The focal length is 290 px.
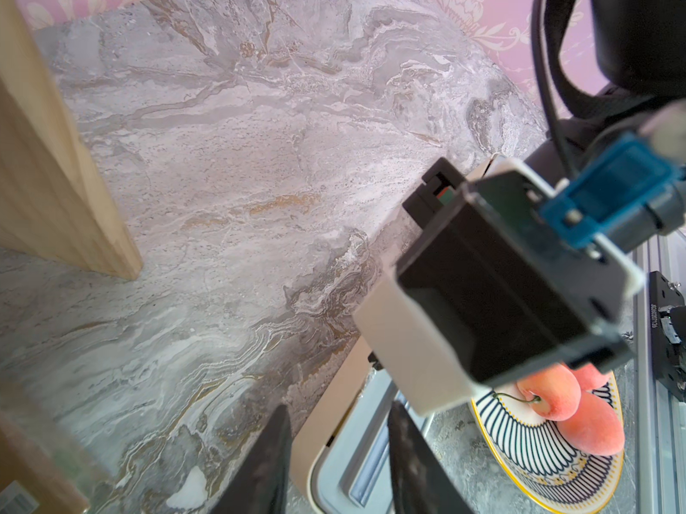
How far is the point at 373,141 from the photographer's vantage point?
0.343m

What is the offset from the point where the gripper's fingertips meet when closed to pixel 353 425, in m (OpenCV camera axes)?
(0.006, 0.040, 0.068)

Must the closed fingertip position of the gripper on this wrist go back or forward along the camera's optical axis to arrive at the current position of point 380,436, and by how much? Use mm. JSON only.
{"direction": "forward", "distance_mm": 70}

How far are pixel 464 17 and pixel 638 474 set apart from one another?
0.757m

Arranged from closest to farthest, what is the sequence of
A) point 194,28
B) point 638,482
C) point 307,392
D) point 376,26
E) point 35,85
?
point 35,85
point 307,392
point 194,28
point 638,482
point 376,26

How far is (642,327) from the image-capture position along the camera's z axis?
44.2cm

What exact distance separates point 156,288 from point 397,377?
0.196 m

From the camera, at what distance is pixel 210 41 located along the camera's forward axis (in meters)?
0.297

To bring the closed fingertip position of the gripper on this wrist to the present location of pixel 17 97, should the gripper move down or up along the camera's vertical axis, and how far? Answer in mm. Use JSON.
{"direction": "up", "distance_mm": 87}

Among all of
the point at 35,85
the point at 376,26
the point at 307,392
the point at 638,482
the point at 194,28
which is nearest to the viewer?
the point at 35,85

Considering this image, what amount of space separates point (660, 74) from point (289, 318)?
0.224 m

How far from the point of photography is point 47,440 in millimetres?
157

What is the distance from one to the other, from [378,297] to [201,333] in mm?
179

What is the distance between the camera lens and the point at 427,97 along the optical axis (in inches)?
16.60

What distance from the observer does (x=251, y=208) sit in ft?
0.825

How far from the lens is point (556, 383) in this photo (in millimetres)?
258

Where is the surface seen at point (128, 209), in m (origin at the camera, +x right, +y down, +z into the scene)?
(-0.159, -0.033, 0.212)

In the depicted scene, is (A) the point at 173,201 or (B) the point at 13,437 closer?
(B) the point at 13,437

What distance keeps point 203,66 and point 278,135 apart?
0.097 meters

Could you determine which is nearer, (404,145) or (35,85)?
(35,85)

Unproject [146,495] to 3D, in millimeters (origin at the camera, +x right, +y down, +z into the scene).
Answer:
(-112, 128, 165)

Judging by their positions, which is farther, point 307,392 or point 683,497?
point 683,497

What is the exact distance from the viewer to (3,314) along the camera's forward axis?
16.6 centimetres

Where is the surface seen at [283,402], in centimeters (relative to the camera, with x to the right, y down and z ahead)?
(-4.3, 9.9, 21.0)

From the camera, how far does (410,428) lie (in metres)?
0.080

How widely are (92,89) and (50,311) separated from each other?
171 mm

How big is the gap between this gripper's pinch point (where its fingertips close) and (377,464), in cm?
8.8
